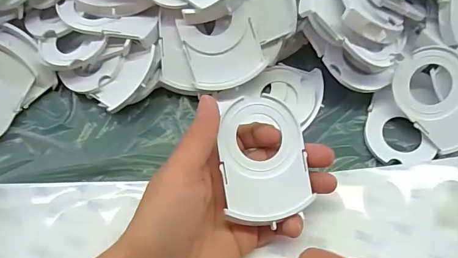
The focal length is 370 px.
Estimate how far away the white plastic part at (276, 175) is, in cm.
22.9
